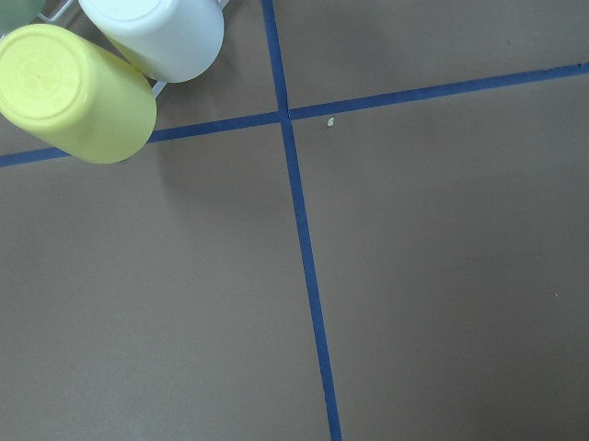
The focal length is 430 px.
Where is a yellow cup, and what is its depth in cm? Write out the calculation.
Location: (83, 100)
Opposite edges: (47, 142), (97, 46)
Size in the image = sqrt((97 - 47)^2 + (142 - 46)^2) = 108 px
Actual size ≈ 6.0 cm
Distance from the camera = focal length * actual size / size in the image = 430 * 6.0 / 108 = 23.9 cm
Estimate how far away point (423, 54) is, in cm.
37.9
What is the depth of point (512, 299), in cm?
38.9
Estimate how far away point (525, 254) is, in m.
0.387
